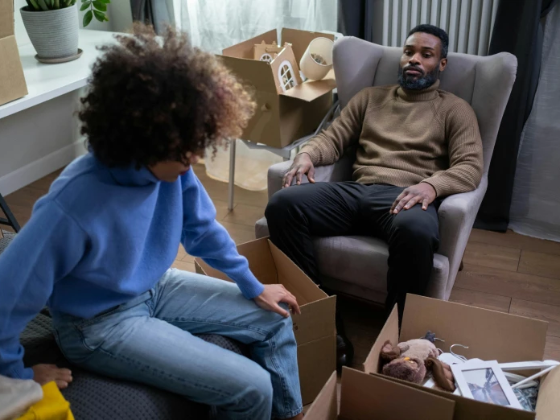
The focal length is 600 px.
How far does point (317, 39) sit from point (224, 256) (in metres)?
1.34

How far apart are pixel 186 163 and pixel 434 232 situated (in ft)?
3.07

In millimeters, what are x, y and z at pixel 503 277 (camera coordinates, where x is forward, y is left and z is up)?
(2301, -854, -260)

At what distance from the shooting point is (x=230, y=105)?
1124 mm

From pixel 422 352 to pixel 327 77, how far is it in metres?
1.29

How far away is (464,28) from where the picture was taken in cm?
249

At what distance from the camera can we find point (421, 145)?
82.6 inches

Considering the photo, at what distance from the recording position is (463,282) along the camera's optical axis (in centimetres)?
228

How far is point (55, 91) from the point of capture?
2342 millimetres

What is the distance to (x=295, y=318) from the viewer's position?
1.56 m

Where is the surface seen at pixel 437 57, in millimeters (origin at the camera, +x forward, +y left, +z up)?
(2146, -560, 543)

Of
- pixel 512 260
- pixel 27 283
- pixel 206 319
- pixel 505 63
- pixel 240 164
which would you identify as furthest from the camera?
pixel 240 164

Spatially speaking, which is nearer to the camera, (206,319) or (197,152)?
(197,152)

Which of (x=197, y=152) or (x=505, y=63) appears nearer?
(x=197, y=152)

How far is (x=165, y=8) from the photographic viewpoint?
3.14 m

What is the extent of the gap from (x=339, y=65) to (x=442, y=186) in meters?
0.68

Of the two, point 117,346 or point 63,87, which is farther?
point 63,87

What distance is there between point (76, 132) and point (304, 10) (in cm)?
143

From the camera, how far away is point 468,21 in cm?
248

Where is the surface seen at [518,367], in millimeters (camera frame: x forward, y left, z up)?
(1613, -640, -422)

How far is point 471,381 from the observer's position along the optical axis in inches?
62.3

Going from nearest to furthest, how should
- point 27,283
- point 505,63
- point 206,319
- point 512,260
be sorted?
point 27,283 < point 206,319 < point 505,63 < point 512,260

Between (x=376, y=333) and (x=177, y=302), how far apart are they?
2.81 feet
